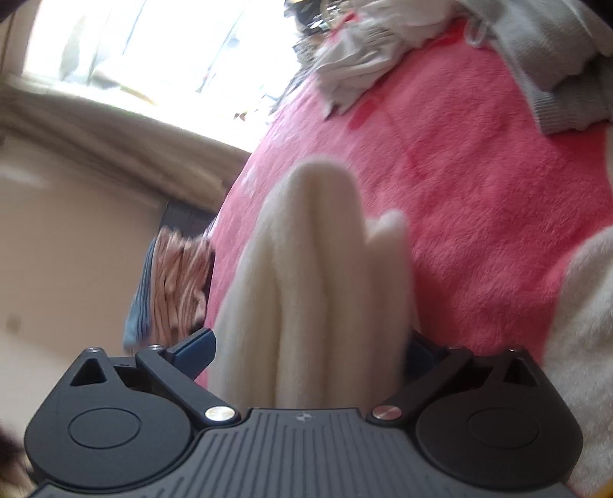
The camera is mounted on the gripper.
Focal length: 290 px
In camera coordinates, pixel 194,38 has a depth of 198 cm.
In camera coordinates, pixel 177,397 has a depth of 6 cm.
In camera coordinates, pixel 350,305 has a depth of 10 cm.
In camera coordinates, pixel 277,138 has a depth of 56 cm.
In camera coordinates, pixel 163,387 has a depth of 6 cm.
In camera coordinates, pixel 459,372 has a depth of 7 cm.
